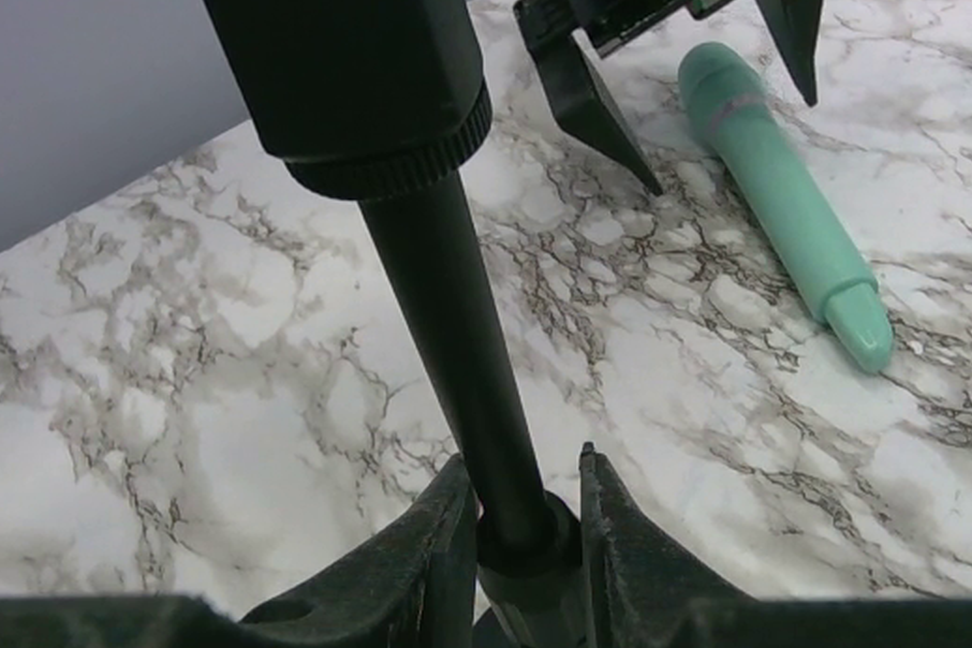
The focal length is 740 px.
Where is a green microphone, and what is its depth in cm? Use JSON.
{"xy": [721, 90], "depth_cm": 40.7}
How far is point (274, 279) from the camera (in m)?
0.422
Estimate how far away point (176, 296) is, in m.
0.425
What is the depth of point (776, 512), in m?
0.293
